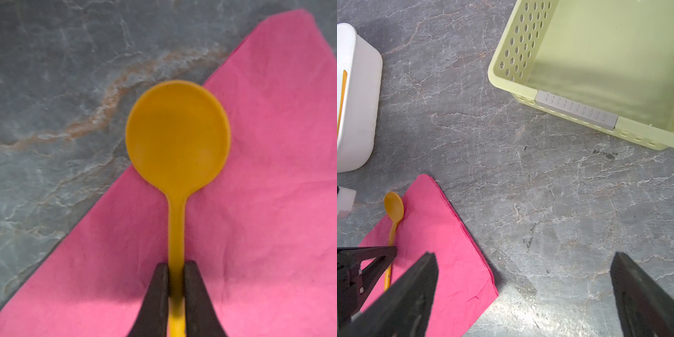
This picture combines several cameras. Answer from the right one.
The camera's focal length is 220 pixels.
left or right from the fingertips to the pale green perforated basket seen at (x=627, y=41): Right
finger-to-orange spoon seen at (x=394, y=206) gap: 304 mm
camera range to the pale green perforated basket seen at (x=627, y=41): 280 mm
